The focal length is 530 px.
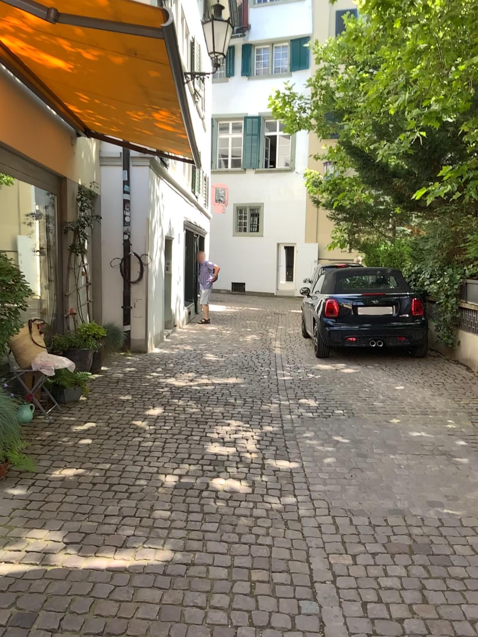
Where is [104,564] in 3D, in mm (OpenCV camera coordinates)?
(-631, 1158, 2479)

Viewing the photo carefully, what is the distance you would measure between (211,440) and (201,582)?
73.7 inches

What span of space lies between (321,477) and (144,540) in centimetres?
137

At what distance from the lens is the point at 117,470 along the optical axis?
3580 mm

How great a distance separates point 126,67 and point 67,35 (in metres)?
0.48

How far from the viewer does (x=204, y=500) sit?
321cm

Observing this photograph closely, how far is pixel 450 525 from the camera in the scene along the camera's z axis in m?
2.94

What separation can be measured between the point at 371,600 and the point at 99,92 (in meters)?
4.24

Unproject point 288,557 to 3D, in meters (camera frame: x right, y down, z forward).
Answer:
(0.24, 1.19, 2.63)

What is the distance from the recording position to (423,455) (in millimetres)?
3992

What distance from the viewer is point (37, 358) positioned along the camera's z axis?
4.38 meters

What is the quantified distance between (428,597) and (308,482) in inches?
49.1

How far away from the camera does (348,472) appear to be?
368cm

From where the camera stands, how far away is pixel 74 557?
8.29 feet

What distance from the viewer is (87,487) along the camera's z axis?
330 cm

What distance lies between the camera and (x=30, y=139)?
193 inches

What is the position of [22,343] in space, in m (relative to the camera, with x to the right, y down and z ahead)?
(-1.72, 0.21, 4.20)
